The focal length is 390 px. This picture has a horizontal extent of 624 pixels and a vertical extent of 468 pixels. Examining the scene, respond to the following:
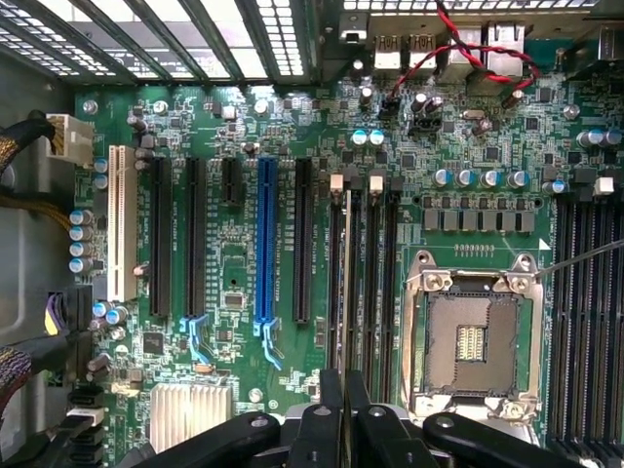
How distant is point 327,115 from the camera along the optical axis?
0.709 ft

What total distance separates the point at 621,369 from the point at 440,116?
0.170 metres

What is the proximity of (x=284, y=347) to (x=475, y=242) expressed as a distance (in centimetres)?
12.3

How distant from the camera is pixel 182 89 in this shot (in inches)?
8.64

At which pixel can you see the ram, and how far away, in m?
(347,282), 0.212 m

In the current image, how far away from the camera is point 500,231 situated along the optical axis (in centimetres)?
21.1

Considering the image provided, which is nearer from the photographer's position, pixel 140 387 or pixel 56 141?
pixel 56 141

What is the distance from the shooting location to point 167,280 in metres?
0.221

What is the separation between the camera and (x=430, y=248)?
0.214 m

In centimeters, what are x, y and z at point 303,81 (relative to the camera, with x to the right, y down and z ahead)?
(-0.4, -8.7, 21.2)

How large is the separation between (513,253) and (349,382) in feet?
0.433

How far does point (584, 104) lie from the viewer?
8.19 inches

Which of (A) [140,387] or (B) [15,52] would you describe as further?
(A) [140,387]

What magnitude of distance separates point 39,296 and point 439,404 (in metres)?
0.228

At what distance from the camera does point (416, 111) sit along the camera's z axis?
0.212 meters

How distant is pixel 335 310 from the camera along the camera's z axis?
0.713 ft

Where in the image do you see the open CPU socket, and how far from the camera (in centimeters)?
(473, 336), 21.4 centimeters

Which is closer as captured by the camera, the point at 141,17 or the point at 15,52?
the point at 141,17

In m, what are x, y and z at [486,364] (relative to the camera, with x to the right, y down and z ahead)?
(0.098, 0.070, 0.213)
